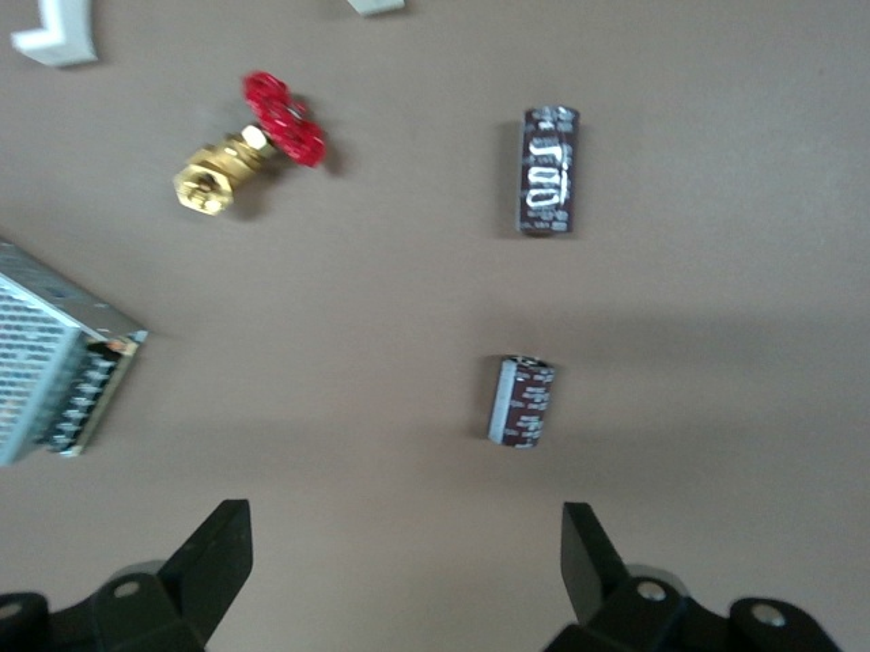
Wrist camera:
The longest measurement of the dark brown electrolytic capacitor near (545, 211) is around six centimetres.
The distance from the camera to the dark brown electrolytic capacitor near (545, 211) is twenty-seven centimetres.
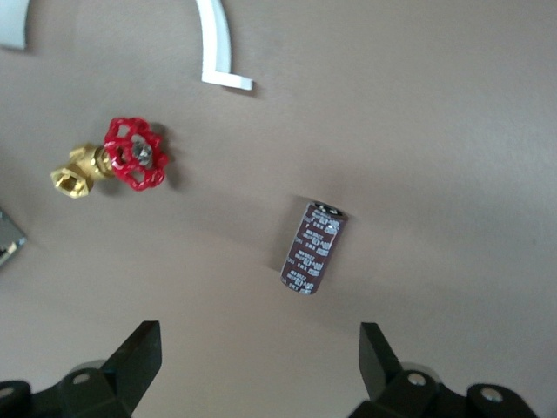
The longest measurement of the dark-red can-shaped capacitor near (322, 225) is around six centimetres.
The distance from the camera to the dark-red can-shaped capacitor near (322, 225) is twenty-two centimetres.
